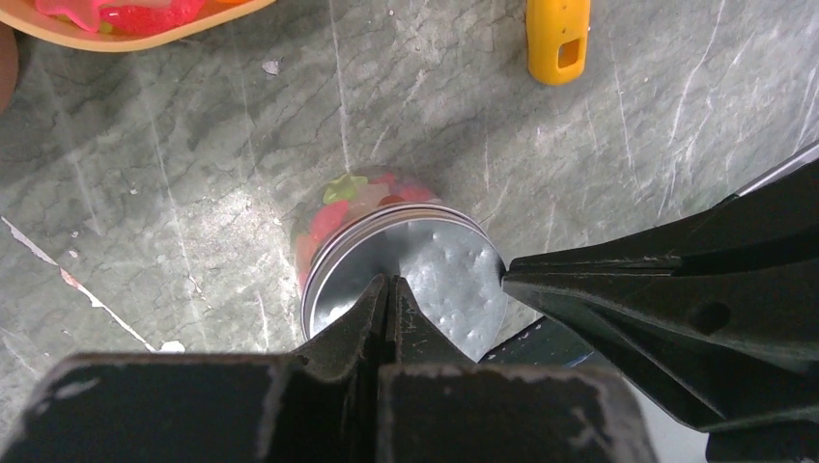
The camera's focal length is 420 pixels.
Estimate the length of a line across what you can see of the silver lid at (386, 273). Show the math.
Physical size ≈ 7.4 cm
Opposite edges: (314, 264), (499, 288)
Size in the image = √((499 - 314)² + (288 - 264)²) = 187 px
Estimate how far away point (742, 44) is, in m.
0.26
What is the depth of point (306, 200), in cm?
19.8
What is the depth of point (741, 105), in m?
0.28
